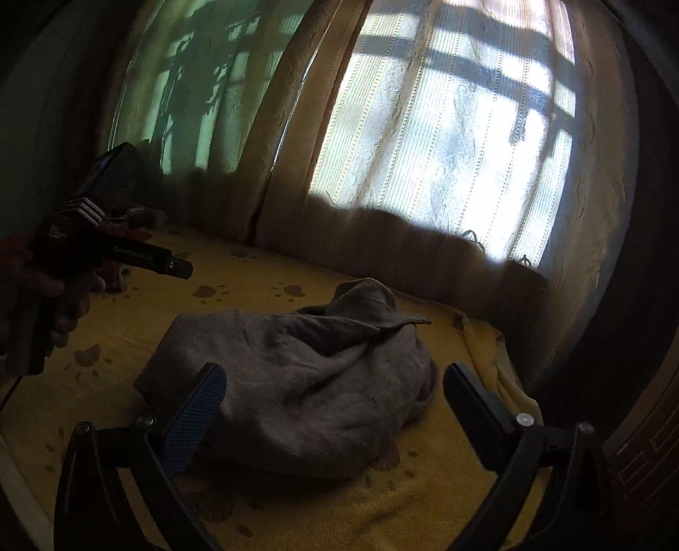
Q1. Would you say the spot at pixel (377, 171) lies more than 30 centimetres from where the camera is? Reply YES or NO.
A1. YES

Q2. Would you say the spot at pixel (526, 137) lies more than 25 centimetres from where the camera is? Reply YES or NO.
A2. YES

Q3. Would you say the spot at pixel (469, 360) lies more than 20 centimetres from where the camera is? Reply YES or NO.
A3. YES

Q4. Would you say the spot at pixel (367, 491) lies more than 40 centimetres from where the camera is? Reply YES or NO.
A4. NO

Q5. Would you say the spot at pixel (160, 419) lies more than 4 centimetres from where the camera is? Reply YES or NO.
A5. YES

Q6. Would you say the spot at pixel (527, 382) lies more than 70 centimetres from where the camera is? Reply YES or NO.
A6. NO

